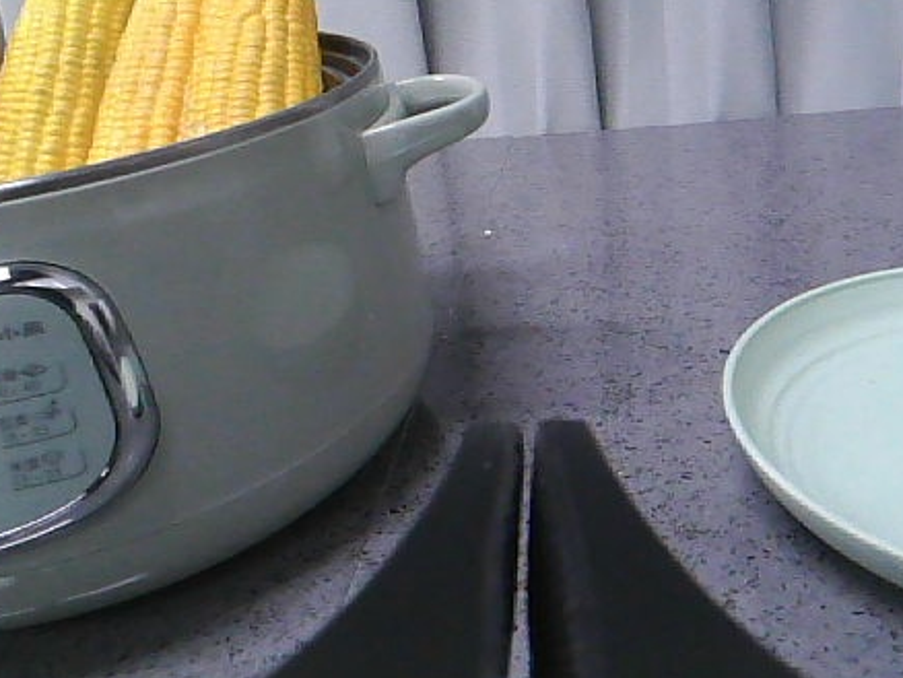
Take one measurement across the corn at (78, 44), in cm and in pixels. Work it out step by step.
Actual size ≈ 3.8 cm
Edge pixels: (16, 25), (114, 55)
Apparent size = sqrt((114 - 16)^2 + (55 - 25)^2) = 102 px
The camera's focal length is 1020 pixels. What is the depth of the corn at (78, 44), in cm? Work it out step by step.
Distance = focal length * actual size / apparent size = 1020 * 3.8 / 102 = 38.0 cm
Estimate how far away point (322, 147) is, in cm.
29.7
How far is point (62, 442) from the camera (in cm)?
25.0
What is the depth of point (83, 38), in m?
0.401
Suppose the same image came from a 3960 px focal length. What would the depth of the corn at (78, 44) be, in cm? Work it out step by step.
Distance = focal length * actual size / apparent size = 3960 * 3.8 / 102 = 147.5 cm
